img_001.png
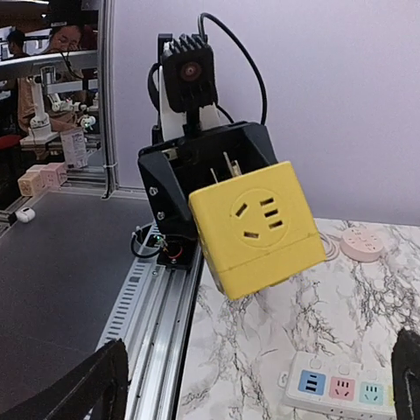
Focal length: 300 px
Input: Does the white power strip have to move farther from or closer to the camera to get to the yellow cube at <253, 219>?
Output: closer
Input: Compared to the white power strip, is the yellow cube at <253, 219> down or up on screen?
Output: up
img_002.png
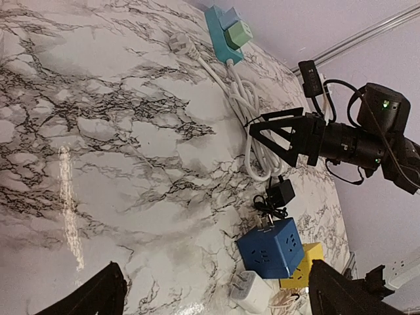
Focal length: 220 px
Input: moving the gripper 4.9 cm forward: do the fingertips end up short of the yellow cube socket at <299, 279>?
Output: yep
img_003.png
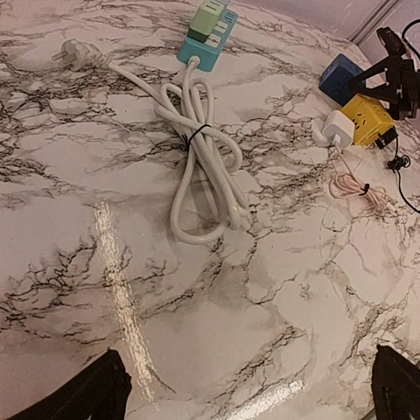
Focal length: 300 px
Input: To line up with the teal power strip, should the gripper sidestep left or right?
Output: left
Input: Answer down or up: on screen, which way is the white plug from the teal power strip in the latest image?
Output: down
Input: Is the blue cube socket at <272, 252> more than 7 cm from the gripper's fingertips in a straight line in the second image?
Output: yep
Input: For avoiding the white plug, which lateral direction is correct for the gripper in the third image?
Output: left
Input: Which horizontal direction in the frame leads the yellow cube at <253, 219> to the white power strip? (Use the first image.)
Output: right
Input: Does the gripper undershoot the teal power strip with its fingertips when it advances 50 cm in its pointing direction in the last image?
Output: nope
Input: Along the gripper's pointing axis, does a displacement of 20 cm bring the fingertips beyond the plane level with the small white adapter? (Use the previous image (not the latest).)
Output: yep
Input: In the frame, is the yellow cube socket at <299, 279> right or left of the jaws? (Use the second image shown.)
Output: right
